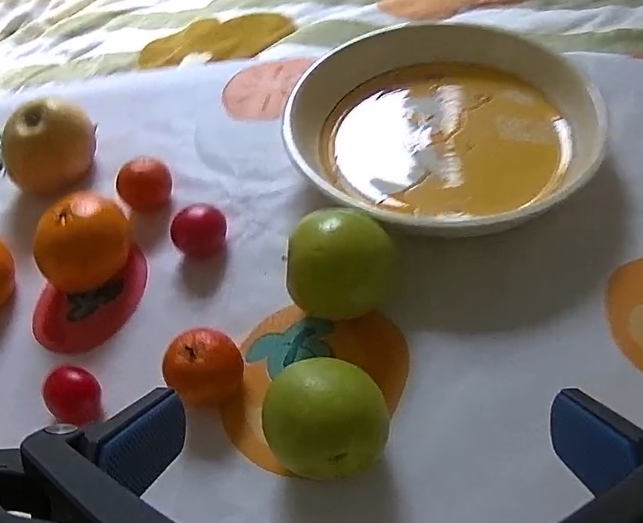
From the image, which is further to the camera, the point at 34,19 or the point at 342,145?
the point at 34,19

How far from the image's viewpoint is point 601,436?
100 millimetres

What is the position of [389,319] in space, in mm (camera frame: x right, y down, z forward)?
(35, 30, 298)

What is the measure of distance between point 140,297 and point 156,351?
0.040 metres

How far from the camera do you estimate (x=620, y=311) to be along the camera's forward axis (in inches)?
10.86

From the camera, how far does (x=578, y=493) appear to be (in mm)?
227

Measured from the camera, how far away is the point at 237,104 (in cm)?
42.9

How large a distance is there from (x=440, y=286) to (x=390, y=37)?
0.202 m

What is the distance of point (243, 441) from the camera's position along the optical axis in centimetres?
26.9

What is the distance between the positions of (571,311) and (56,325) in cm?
29.5

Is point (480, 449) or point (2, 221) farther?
point (2, 221)

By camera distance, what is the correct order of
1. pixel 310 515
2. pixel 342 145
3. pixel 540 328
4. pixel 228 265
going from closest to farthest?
pixel 310 515, pixel 540 328, pixel 228 265, pixel 342 145

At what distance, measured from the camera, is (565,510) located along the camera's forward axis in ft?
0.735

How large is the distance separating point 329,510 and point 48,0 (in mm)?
1207

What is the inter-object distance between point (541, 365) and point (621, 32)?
25.93 inches

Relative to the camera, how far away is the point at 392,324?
0.296 metres

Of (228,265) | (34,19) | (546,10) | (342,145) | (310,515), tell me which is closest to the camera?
(310,515)

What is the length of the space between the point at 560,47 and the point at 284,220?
57.0 centimetres

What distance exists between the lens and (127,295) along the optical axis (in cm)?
33.5

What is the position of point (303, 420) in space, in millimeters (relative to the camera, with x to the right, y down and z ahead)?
(-7, 63, 227)

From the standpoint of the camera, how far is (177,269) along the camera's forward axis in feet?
1.117

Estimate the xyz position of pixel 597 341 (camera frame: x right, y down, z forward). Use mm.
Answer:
(138, 41, 269)

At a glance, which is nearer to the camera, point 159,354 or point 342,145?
point 159,354
